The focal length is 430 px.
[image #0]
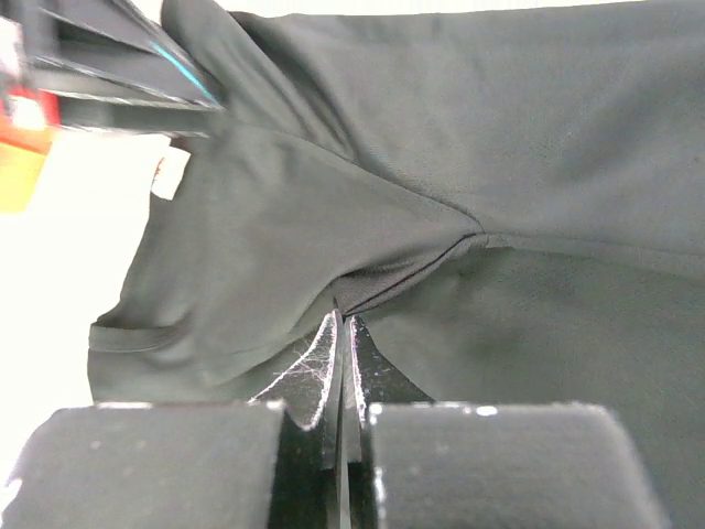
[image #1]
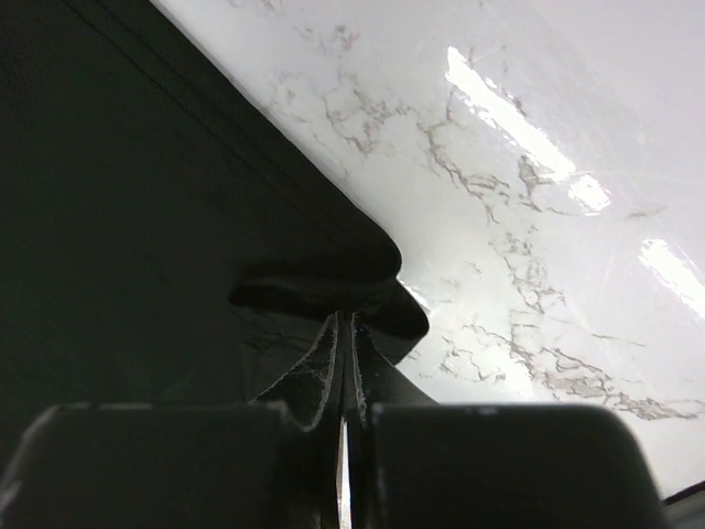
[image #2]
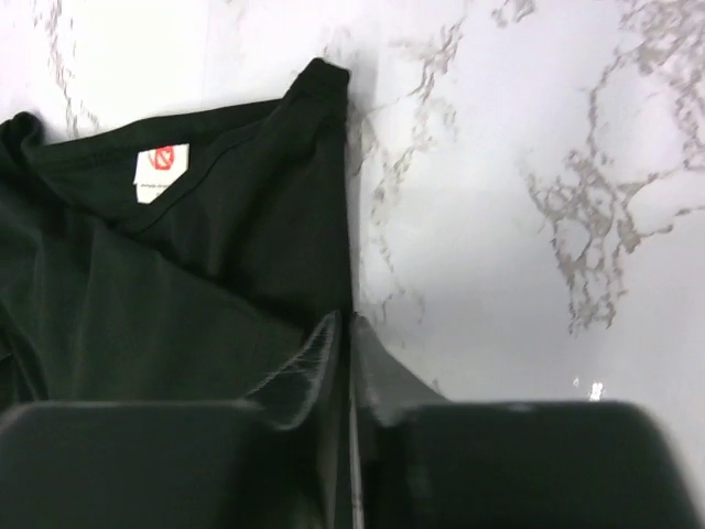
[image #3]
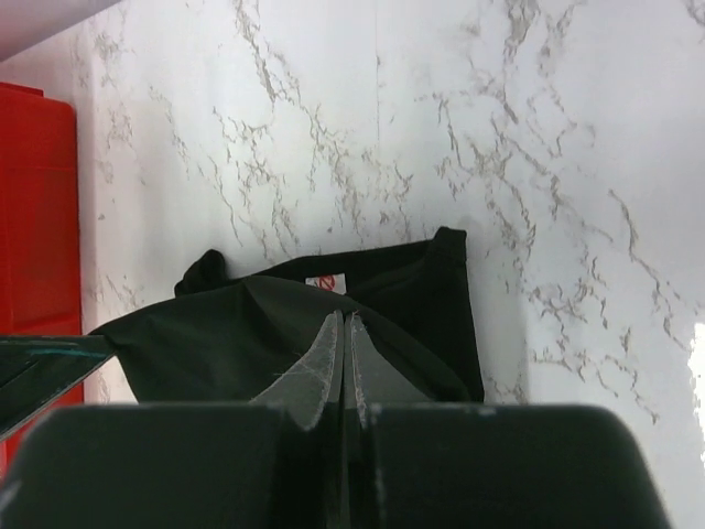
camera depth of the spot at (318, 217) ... 261 millimetres
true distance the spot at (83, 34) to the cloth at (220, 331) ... 318 millimetres
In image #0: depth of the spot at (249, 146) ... 246 millimetres
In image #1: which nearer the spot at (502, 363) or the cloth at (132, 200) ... The cloth at (132, 200)
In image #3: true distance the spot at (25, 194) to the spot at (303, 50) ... 281 millimetres
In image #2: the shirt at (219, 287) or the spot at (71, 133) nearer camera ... The shirt at (219, 287)
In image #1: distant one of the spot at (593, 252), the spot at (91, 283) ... The spot at (91, 283)
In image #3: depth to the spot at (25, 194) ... 363 millimetres
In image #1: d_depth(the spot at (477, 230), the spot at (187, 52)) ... 21 millimetres
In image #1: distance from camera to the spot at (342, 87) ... 127 millimetres
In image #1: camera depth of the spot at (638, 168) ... 131 millimetres
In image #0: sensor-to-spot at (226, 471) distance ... 31 millimetres
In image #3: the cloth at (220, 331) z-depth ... 247 millimetres
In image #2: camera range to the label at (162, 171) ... 186 millimetres
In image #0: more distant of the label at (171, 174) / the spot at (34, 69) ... The label at (171, 174)
